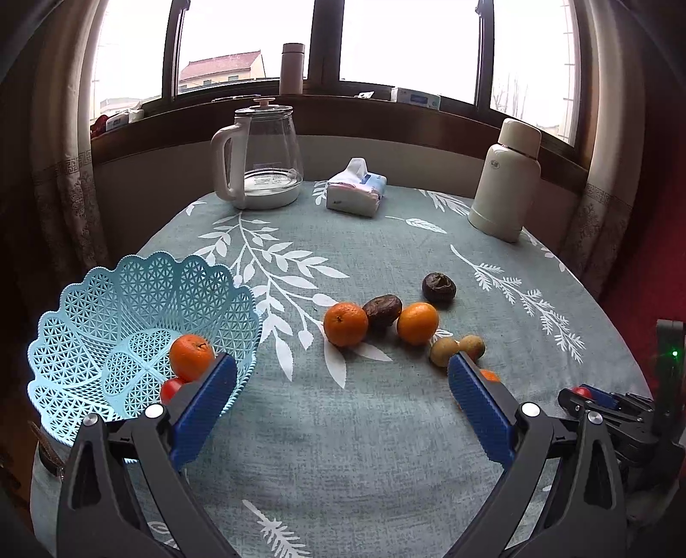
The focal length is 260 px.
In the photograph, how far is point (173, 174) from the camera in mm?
650

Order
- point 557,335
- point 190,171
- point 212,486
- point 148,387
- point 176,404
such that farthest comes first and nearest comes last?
point 190,171, point 557,335, point 148,387, point 212,486, point 176,404

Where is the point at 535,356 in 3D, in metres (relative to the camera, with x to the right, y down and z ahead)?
(0.222, 0.085, 0.231)

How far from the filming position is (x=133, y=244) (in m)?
0.769

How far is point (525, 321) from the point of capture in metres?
0.274

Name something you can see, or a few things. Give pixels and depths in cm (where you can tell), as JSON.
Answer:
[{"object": "tissue pack", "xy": [356, 193], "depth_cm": 44.6}, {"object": "white thermos", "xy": [505, 184], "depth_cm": 41.0}, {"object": "glass kettle", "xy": [262, 158]}, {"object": "red fruit", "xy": [171, 388]}, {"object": "light-blue lattice basket", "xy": [85, 292]}]

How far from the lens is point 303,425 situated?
0.556ft

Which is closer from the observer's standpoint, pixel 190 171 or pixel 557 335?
pixel 557 335

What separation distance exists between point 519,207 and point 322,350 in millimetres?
470

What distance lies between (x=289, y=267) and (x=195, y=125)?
24.00 inches

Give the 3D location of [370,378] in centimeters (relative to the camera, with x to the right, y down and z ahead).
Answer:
(2.5, 8.2, 21.1)

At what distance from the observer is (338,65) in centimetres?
62.0

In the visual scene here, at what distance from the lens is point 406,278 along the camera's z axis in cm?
32.6

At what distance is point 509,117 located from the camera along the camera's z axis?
661 millimetres

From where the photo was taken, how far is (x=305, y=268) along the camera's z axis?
32.4 centimetres

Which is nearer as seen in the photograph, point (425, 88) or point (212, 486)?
point (212, 486)

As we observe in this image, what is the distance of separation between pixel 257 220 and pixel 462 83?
2.779 ft

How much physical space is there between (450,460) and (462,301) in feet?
0.648
